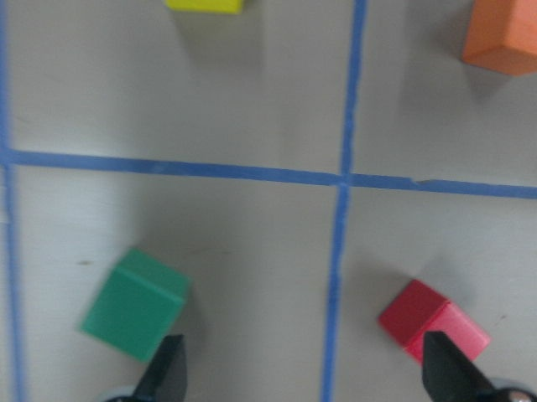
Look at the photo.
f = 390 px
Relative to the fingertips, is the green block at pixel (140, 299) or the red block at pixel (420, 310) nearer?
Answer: The green block
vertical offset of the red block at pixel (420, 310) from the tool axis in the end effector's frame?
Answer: 1.5 inches down
